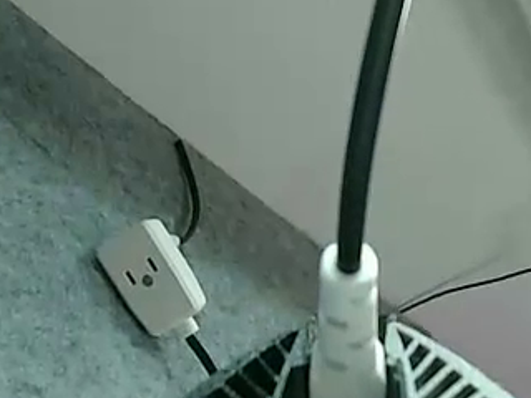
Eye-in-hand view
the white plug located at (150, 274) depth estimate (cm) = 35
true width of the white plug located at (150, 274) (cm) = 3
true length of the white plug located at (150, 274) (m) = 0.06
